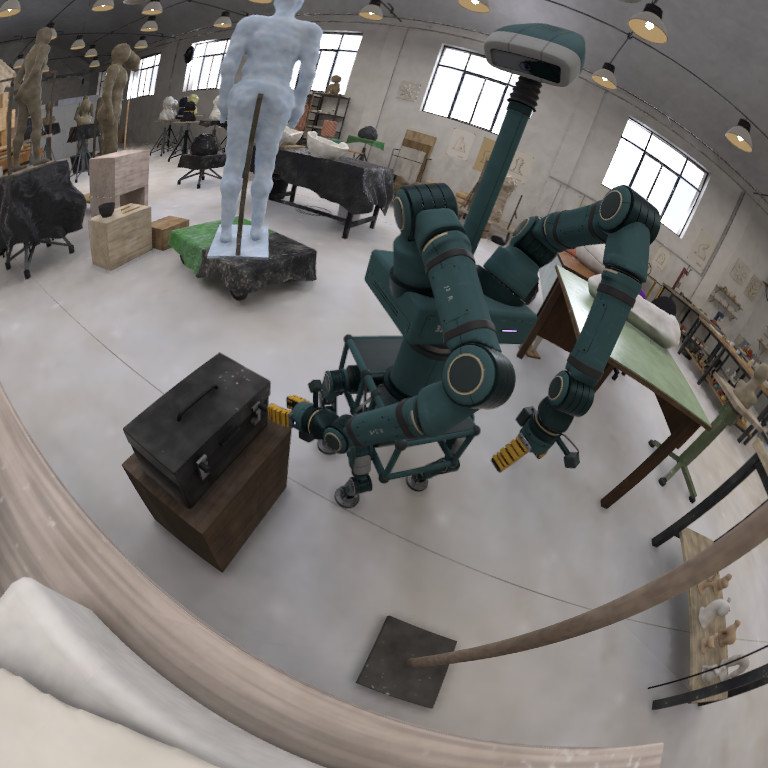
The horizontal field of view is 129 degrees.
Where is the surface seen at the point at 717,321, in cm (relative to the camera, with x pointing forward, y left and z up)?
(562.9, -858.7, 160.9)

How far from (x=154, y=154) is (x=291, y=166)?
7.58 meters

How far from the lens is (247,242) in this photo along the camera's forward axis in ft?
6.83

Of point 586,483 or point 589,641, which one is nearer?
point 589,641

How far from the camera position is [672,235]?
5.29m

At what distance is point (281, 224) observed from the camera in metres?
3.33

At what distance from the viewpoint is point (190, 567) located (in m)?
0.88

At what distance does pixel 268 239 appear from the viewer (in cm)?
224.7

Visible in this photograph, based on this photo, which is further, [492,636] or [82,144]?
[82,144]

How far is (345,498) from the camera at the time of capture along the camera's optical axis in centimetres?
121.3

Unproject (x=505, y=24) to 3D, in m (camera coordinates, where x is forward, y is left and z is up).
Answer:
(3.889, -2.550, 7.546)

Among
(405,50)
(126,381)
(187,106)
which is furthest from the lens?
(405,50)

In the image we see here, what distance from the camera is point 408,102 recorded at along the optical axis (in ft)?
19.79

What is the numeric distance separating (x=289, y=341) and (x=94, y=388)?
3.639ft

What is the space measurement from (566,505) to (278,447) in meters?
1.44

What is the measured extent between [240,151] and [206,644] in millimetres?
2323

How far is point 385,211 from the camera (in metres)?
3.77

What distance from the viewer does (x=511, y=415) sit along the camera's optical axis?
6.305 ft

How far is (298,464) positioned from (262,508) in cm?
29.3

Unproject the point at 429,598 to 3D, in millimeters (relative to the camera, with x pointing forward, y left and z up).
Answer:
(1031, -161, -759)

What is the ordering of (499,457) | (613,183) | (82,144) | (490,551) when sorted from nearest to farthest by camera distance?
(499,457) < (490,551) < (82,144) < (613,183)

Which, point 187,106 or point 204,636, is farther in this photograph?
point 187,106

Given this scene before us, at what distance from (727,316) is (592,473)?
8.74 metres
